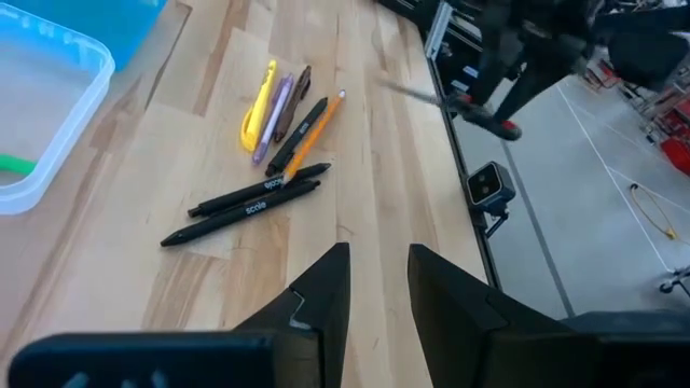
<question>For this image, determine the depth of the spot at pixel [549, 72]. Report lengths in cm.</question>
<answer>26.9 cm.</answer>
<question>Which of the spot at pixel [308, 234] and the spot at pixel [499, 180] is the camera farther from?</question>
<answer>The spot at pixel [499, 180].</answer>
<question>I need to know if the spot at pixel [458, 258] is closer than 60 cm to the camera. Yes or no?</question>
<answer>Yes.</answer>
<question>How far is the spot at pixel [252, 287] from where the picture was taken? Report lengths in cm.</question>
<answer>25.5 cm.</answer>
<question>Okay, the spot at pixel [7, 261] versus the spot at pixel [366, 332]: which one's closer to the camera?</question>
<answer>The spot at pixel [7, 261].</answer>
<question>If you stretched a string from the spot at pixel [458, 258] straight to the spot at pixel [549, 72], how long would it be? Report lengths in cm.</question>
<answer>20.0 cm.</answer>
